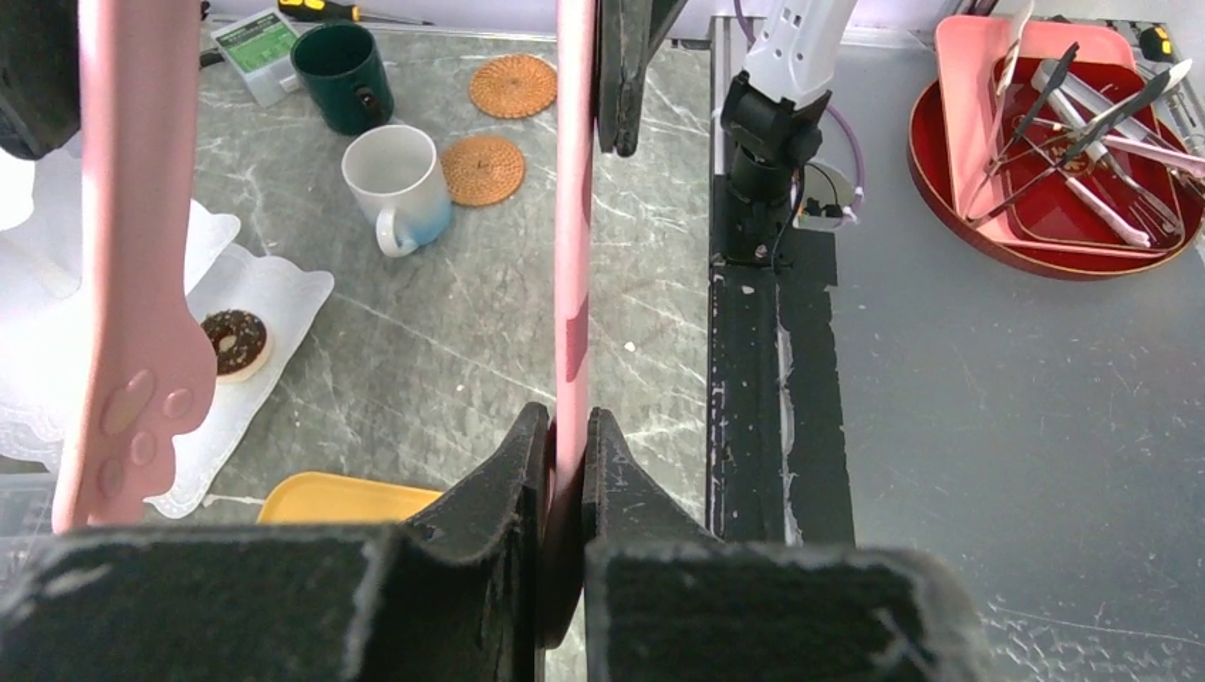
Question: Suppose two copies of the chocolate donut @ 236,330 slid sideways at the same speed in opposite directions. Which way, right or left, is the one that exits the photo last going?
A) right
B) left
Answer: A)

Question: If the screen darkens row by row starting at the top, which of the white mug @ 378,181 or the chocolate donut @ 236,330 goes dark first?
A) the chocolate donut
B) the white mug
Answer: B)

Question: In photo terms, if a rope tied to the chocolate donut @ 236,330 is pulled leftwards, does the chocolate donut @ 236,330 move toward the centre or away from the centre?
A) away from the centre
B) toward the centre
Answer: A)

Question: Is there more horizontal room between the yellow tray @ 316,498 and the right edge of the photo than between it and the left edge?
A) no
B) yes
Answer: B)

